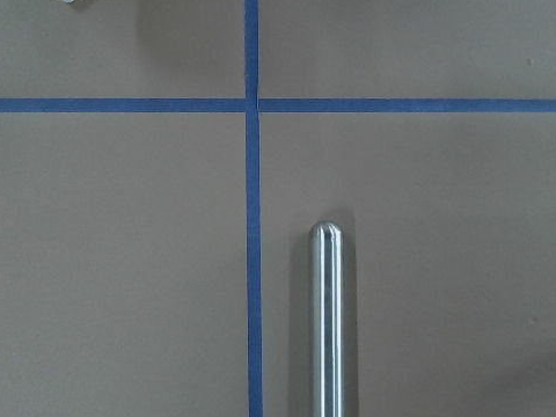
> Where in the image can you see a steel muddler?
327,351
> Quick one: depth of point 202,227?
38.4 centimetres
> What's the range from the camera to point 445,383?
39.2 centimetres
